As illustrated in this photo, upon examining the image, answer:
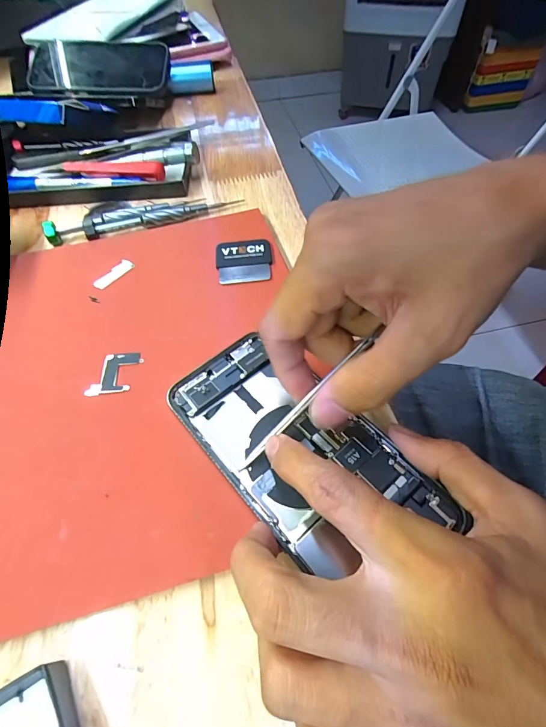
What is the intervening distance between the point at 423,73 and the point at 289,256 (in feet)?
5.709

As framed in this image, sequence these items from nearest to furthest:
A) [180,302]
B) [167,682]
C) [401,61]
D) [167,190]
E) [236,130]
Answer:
[167,682], [180,302], [167,190], [236,130], [401,61]

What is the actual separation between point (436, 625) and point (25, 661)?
160mm

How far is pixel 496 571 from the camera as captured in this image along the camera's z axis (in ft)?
0.366

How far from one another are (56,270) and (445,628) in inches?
11.73

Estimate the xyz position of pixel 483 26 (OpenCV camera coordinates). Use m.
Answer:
(0.783, -1.253, 1.384)

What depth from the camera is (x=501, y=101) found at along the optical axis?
5.605ft

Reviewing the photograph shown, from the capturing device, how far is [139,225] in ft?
0.973

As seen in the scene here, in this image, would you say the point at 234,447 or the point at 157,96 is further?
the point at 157,96

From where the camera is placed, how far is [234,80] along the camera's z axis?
1.527 ft

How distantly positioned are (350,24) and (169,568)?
6.114 ft

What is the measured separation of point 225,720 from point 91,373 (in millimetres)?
176

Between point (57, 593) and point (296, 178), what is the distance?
1804 millimetres

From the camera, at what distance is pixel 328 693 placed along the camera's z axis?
111mm

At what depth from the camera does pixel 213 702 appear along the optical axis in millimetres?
142

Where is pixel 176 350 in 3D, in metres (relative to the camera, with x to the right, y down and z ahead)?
(-0.059, -0.008, 0.229)

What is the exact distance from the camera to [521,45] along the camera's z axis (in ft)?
4.949

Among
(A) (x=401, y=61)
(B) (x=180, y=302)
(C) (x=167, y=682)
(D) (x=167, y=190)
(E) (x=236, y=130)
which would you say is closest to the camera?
(C) (x=167, y=682)

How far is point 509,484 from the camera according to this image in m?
0.147

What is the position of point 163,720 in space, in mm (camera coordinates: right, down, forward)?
(-41, 135, 141)

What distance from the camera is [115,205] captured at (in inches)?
12.75

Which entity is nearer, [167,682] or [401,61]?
[167,682]
